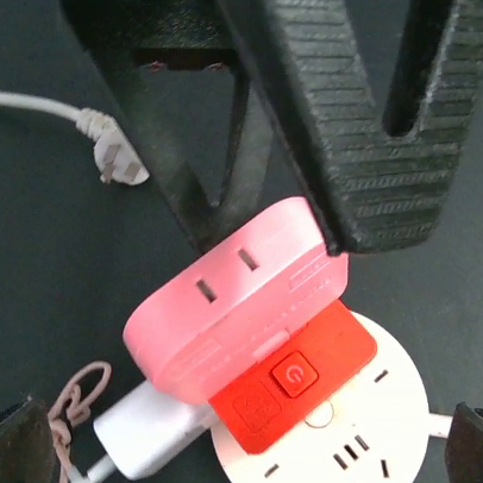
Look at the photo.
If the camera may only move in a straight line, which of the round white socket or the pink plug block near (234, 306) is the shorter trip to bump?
The pink plug block.
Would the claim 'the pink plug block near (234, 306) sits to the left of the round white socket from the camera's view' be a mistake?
No.
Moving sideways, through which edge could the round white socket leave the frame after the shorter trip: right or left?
Right.
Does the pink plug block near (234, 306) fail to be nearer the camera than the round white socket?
No.
